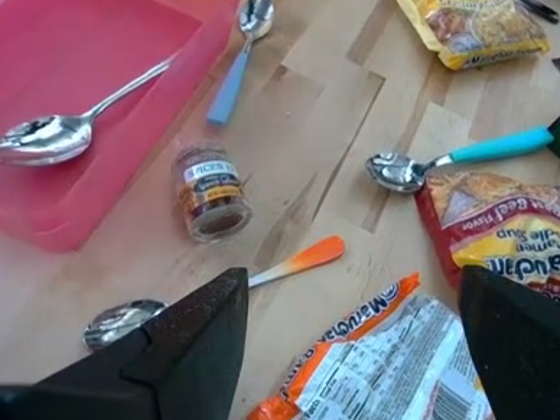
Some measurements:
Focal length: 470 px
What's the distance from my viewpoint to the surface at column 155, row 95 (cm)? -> 30.0 cm
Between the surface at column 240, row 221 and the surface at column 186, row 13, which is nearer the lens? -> The surface at column 240, row 221
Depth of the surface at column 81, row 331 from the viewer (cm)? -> 27.8 cm
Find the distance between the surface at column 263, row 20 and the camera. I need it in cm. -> 41.2 cm
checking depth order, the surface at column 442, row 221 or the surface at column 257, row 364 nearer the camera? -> The surface at column 257, row 364
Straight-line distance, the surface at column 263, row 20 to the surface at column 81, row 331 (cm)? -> 29.0 cm
